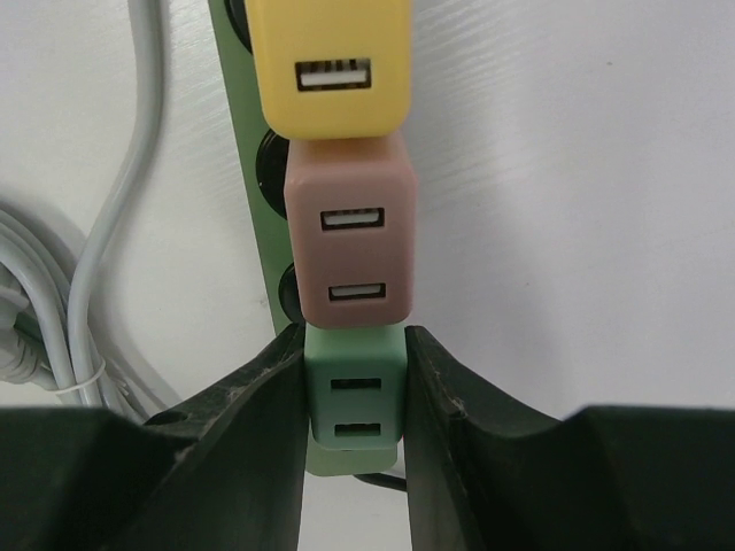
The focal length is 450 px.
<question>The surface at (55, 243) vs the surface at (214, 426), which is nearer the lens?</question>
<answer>The surface at (214, 426).</answer>
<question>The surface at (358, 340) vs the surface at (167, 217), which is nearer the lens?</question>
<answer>The surface at (358, 340).</answer>
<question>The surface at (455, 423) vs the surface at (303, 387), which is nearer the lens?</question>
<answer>The surface at (455, 423).</answer>
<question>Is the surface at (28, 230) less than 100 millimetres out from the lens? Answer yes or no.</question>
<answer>No.</answer>
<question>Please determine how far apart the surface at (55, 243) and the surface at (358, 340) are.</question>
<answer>Roughly 142 millimetres.</answer>
